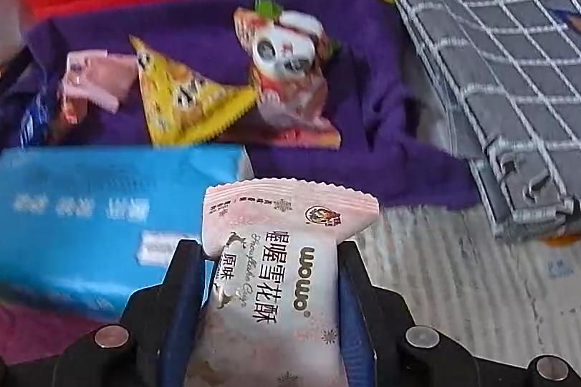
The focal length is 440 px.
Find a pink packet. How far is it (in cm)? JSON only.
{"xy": [335, 211], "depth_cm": 12.4}
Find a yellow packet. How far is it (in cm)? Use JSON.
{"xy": [188, 107], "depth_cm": 25.1}
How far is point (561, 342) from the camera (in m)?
0.17
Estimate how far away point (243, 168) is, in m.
0.21
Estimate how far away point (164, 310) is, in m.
0.08
